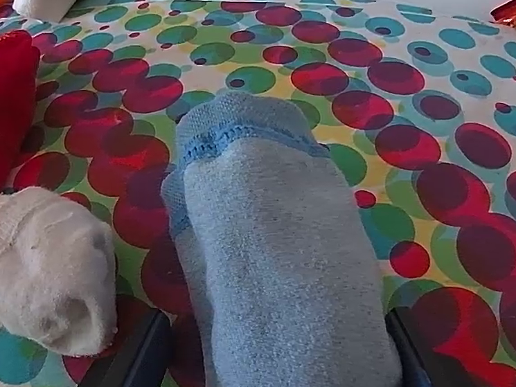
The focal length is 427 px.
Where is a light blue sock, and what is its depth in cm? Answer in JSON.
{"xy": [280, 292], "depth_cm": 8.9}
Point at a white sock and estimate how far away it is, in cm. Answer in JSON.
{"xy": [39, 271], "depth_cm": 10.0}
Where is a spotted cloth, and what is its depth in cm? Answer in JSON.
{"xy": [482, 153], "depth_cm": 17.2}
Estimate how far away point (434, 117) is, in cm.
18.6
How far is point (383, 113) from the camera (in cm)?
18.8
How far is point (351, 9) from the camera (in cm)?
25.3
